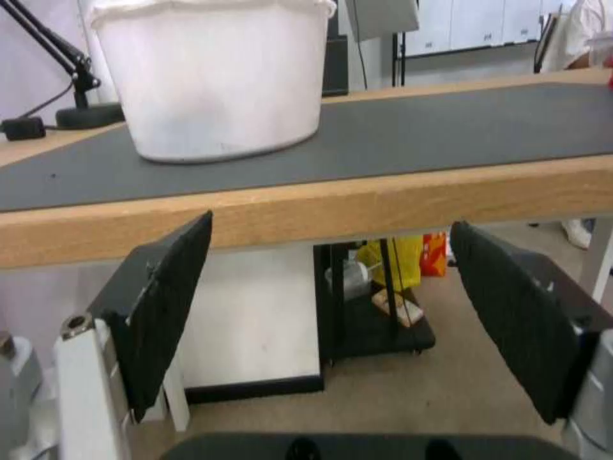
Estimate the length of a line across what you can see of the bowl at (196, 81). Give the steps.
True span ≈ 18.6 cm
Endpoints: (112, 81), (322, 81)
Span in pixels = 322 - 112 = 210 px
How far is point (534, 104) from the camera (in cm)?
38.6
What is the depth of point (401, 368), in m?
1.16
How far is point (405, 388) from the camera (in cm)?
108.7
